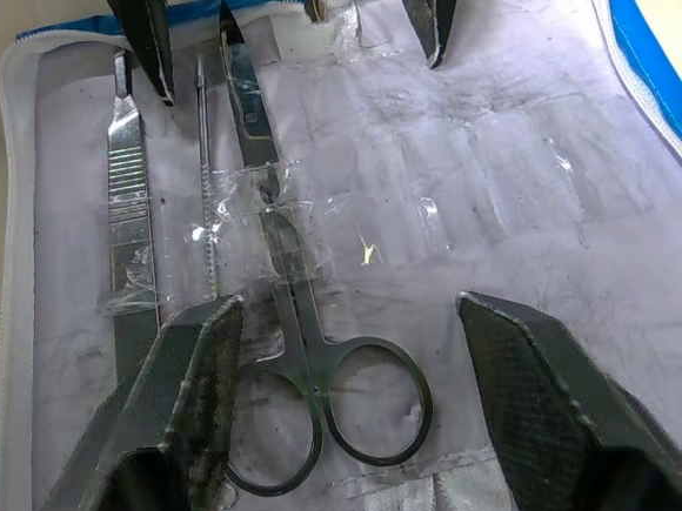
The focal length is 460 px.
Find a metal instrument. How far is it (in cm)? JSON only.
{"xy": [132, 255], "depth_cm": 11.4}
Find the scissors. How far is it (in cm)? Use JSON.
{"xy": [309, 363], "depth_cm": 10.3}
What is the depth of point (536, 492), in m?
0.071
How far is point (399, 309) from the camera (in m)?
0.108
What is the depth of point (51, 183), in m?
0.125
